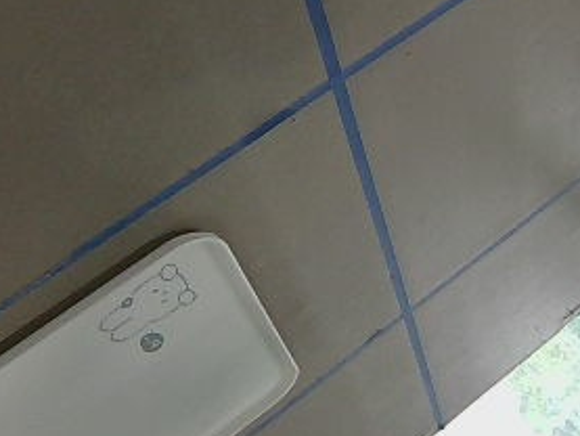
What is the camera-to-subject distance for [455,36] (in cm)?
68.8

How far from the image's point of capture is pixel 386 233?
0.844m

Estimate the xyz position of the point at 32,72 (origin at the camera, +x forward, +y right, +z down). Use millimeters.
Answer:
(504, -127, -73)

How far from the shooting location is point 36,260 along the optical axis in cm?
61.1

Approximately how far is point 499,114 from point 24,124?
42.3cm

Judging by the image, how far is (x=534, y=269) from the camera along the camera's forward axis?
44.09 inches

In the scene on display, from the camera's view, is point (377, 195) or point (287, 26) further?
point (377, 195)

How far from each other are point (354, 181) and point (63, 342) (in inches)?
9.29

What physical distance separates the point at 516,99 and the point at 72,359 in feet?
1.321

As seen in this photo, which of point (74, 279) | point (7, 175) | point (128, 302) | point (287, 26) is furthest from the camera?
point (128, 302)

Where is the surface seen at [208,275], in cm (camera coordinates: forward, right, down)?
(72.2, -5.7, 4.0)

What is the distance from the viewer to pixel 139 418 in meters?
0.818

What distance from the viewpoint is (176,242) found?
0.670 m

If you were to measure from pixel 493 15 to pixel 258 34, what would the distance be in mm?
212

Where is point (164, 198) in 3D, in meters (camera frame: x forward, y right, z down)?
(0.636, -0.079, -0.013)

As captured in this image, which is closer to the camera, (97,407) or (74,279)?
(74,279)

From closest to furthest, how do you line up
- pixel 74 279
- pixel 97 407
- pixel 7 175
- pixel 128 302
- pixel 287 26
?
pixel 7 175 < pixel 287 26 < pixel 74 279 < pixel 128 302 < pixel 97 407

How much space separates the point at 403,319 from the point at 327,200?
285mm

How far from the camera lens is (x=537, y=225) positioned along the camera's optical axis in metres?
1.024

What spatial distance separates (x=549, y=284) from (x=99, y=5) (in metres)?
0.827

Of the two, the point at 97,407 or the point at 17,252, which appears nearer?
the point at 17,252

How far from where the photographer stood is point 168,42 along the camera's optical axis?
0.539m

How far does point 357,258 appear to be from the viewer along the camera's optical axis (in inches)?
33.17
